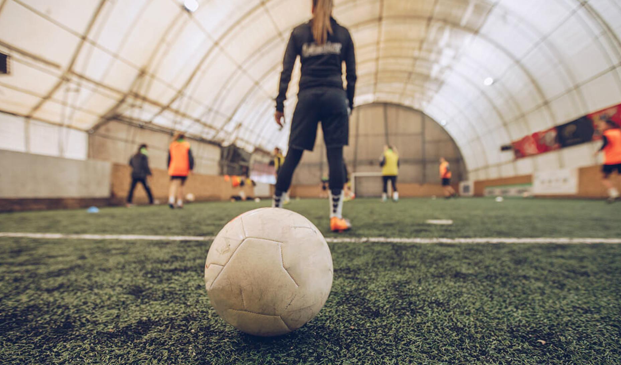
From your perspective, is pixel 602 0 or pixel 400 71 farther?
pixel 400 71

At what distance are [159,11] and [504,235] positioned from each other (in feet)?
34.4

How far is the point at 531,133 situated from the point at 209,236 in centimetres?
1732

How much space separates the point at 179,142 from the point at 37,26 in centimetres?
487

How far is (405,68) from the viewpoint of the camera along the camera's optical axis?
1824cm

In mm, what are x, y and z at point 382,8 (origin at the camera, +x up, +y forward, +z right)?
(7401, 12502, 3062)

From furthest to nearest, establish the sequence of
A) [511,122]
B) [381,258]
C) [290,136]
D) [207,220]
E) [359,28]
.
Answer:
[511,122]
[359,28]
[207,220]
[290,136]
[381,258]

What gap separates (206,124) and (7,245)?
13.2m

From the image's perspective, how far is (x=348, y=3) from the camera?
11386 mm

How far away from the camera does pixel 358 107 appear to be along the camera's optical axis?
915 inches

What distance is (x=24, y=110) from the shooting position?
355 inches

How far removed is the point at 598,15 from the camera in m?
9.50

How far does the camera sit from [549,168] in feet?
45.3

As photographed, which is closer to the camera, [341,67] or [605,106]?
[341,67]

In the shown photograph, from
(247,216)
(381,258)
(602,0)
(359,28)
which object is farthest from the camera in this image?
(359,28)

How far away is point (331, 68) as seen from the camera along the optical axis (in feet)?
8.51

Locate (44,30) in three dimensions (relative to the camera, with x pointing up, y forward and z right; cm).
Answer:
(392, 757, -686)

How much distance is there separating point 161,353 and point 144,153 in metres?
8.70

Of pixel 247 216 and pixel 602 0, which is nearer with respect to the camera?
pixel 247 216

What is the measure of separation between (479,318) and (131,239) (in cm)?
270

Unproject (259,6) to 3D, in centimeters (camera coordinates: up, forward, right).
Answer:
(621, 1033, -179)

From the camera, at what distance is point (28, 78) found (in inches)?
331

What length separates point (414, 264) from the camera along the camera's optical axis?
1693 mm
